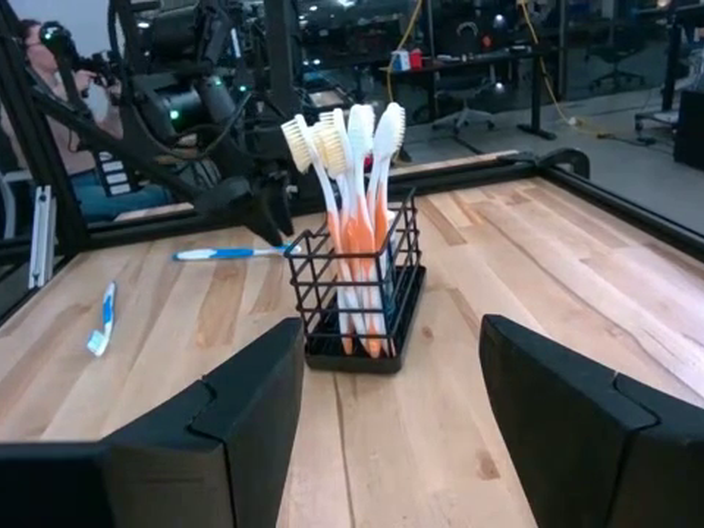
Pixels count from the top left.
Which of the spot at (407, 24) or the spot at (129, 123) is the shorter distance from the camera? Tell me briefly.
Going with the spot at (129, 123).
Let me know the depth of the spot at (191, 109). Answer in inches. Tell me briefly.
Roughly 18.8 in.
Can you estimate how far the spot at (129, 123) is from the spot at (417, 414) (inches)? Tell me briefly.
15.5 in
